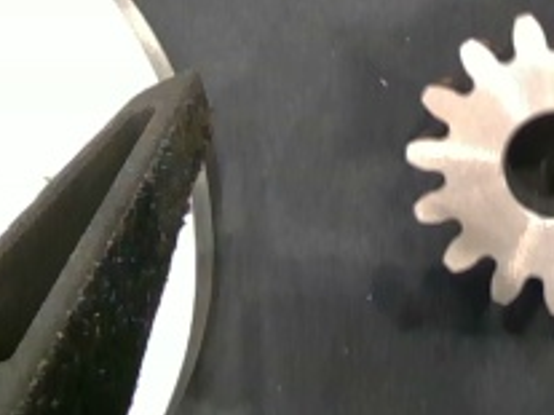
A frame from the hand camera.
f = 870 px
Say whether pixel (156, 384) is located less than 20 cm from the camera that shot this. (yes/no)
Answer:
Yes.
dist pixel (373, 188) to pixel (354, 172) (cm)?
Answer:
0.4 cm.
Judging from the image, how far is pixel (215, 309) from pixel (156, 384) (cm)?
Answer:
1.6 cm.
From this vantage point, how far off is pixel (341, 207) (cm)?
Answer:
15.2 cm.
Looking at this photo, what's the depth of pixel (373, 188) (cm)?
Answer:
14.9 cm.
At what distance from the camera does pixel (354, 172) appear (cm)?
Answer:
15.0 cm.
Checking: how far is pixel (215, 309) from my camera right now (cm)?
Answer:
16.2 cm.
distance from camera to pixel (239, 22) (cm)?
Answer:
15.0 cm.
